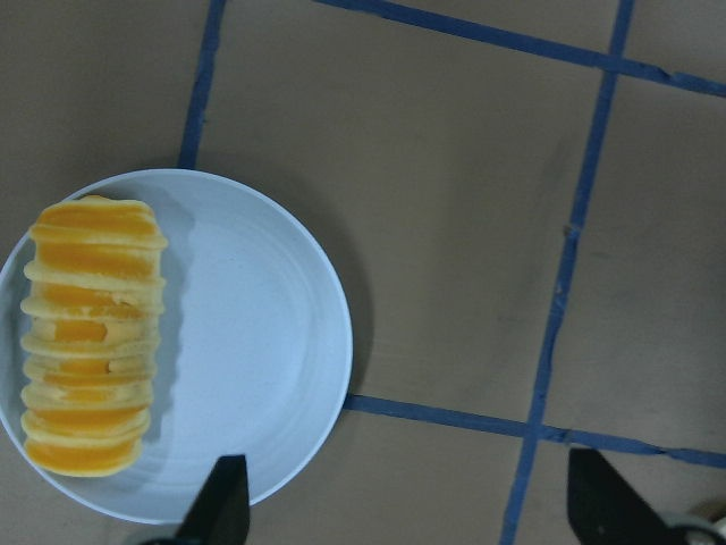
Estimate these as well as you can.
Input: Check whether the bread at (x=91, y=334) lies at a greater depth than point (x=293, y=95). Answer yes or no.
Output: no
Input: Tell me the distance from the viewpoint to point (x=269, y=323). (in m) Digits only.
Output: 0.321
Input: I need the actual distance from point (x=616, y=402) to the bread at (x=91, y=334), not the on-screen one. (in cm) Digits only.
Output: 31.8
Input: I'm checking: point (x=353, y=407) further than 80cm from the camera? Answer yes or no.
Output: no
